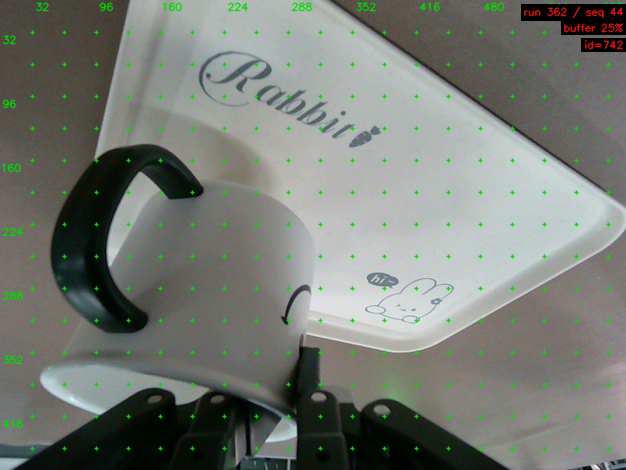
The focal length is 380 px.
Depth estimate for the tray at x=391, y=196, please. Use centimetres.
About 22.4 centimetres.
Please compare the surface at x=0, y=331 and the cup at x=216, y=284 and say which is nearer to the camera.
The cup at x=216, y=284.
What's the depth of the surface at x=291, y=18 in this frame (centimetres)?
About 14.7 centimetres.
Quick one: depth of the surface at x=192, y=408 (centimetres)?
About 11.2 centimetres.
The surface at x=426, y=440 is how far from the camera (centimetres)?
About 9.7 centimetres.
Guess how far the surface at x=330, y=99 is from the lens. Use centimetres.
About 17.4 centimetres.
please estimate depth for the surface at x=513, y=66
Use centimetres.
About 17.1 centimetres.
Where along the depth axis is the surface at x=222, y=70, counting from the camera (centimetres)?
About 16.0 centimetres.
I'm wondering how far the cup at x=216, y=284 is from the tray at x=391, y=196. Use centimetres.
About 13.2 centimetres.
